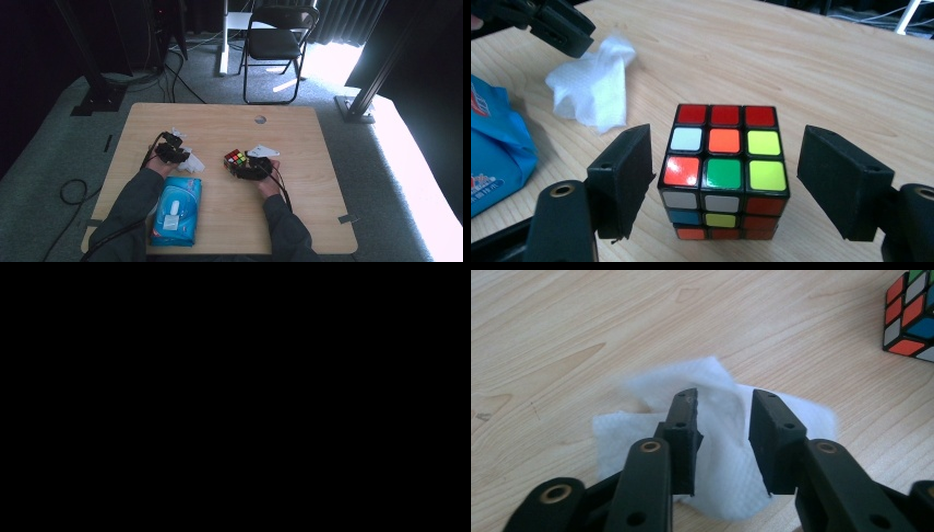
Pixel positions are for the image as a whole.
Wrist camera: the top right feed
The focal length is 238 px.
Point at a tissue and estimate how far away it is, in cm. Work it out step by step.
Position in the image: (593, 82)
Edge pixels: (548, 76), (625, 86)
Size in the image = √((625 - 548)² + (86 - 76)²) = 78 px
Actual size ≈ 7.2 cm
Depth = focal length × actual size / size in the image = 238 × 7.2 / 78 = 22.0 cm
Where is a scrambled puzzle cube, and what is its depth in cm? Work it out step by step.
Position in the image: (724, 164)
Edge pixels: (661, 171), (786, 171)
Size in the image = 786 - 661 = 125 px
Actual size ≈ 4.9 cm
Depth = focal length × actual size / size in the image = 238 × 4.9 / 125 = 9.3 cm
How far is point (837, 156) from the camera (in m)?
0.077
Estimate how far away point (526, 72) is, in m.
0.281
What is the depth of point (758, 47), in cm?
28.8
